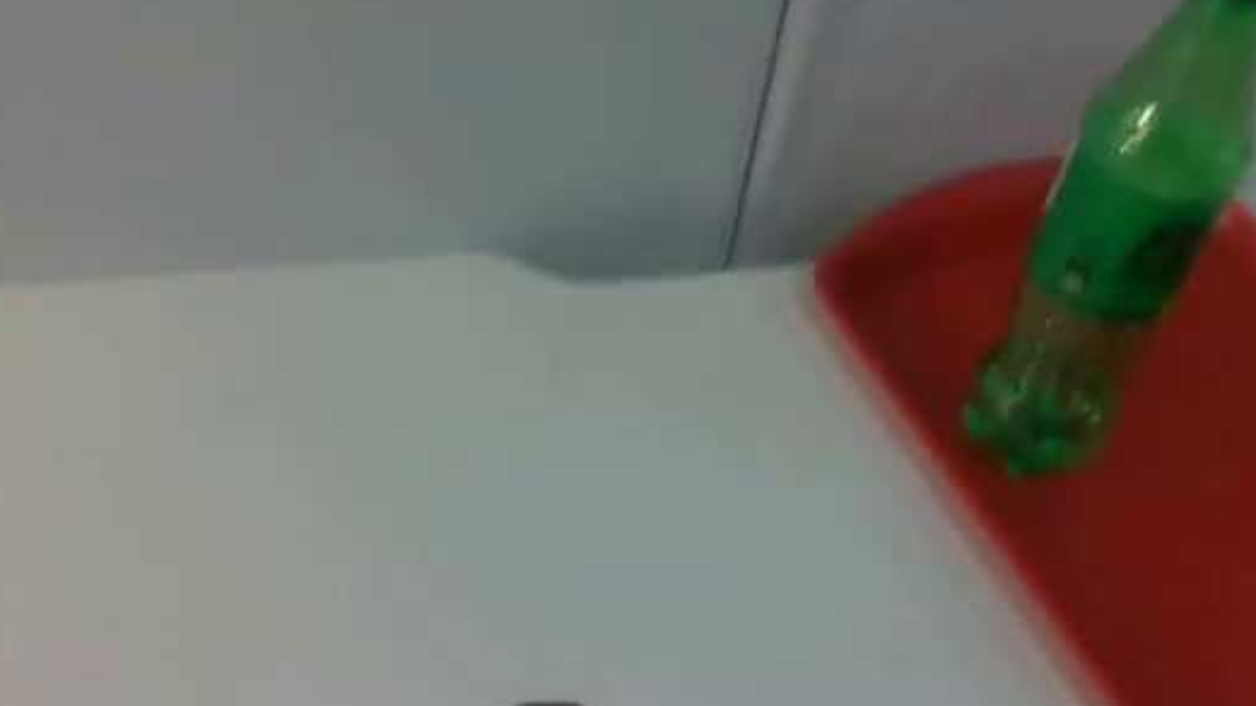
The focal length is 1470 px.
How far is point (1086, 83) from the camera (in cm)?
74.0
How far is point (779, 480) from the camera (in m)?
0.648
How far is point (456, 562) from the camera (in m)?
0.594
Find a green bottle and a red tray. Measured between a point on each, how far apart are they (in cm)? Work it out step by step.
Green bottle: at (1105, 227), depth ≈ 56.3 cm
Red tray: at (1225, 591), depth ≈ 63.2 cm
Difference across the image ≈ 16.4 cm
Depth difference = 63.2 − 56.3 = 6.9 cm
Straight-line distance = √(difference across the image² + depth difference²) = √(16.4² + 6.9²) = 17.8 cm
